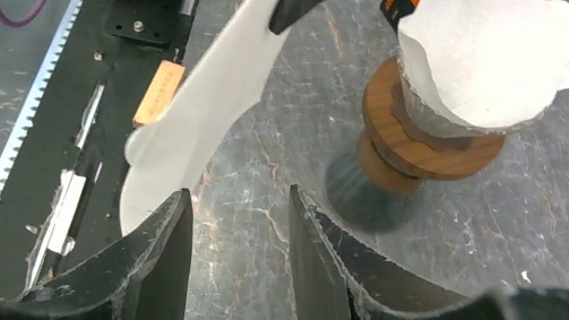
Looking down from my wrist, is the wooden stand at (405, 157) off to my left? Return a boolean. False
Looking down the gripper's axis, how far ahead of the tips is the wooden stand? 113 mm.
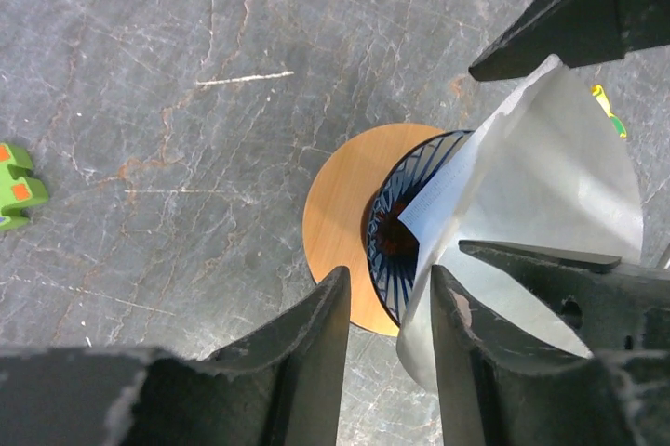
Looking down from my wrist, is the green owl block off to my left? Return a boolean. True
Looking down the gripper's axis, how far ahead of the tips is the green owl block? 88 mm.
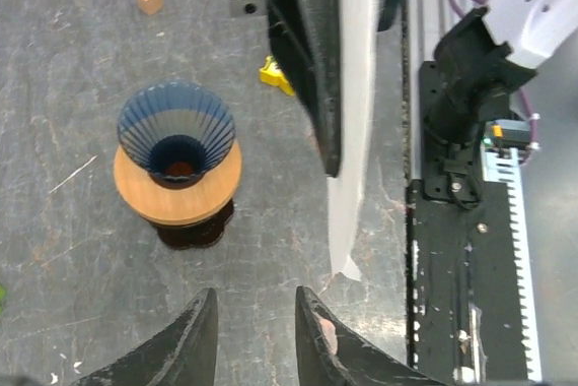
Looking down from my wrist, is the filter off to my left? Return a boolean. True
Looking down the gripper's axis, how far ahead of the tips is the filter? 263 mm.
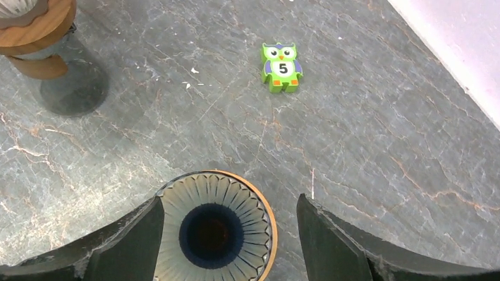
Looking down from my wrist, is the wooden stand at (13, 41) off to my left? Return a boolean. True
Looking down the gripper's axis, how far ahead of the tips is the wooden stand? 155 mm.
